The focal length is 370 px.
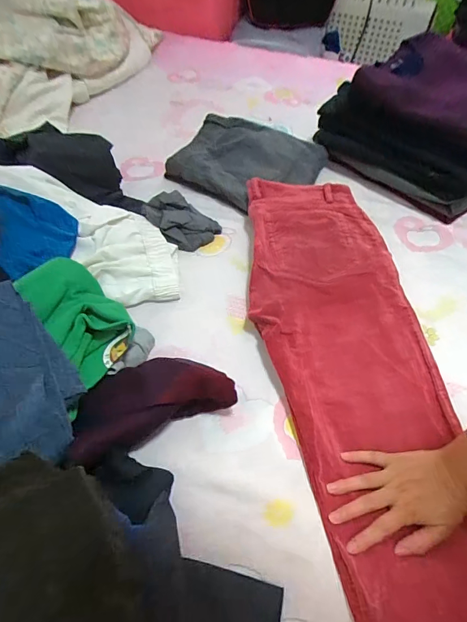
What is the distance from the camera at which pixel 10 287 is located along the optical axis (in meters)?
0.455

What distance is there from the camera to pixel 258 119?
1009 millimetres

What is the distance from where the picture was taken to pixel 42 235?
0.624 m

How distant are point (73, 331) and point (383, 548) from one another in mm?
446

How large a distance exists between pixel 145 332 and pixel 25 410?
190 mm

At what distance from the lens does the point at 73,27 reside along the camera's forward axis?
39.91 inches

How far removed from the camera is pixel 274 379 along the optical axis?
53.5cm

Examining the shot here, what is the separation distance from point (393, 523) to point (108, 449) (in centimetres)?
33.3

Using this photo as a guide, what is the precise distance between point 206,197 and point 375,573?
680 millimetres

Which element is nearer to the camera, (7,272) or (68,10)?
(7,272)

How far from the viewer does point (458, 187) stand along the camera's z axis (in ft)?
2.332

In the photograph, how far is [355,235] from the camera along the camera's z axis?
674mm

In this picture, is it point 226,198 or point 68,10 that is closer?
point 226,198

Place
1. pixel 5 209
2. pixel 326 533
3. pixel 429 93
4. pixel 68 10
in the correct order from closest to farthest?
pixel 326 533 → pixel 5 209 → pixel 429 93 → pixel 68 10

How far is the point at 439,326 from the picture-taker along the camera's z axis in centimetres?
57.8

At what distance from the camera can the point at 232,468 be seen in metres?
0.471

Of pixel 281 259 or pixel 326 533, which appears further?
pixel 281 259

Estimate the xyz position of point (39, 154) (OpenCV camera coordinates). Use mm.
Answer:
(-364, -295, 695)

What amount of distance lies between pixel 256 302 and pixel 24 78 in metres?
0.850

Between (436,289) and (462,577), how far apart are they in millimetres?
401

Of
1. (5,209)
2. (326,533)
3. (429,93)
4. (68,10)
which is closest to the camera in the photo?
(326,533)

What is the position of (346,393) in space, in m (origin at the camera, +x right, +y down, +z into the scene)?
(0.157, 0.114, 0.511)

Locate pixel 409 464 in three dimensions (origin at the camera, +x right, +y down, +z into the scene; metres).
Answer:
(0.211, 0.184, 0.445)
